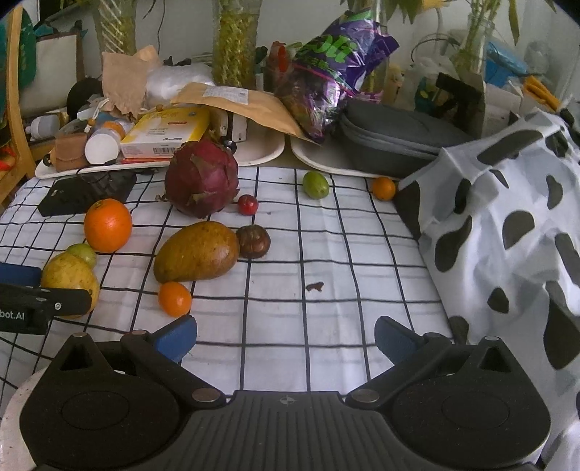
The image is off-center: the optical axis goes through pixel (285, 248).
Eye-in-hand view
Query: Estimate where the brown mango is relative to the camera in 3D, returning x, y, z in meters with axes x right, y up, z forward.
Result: -0.068, 0.000, 0.202
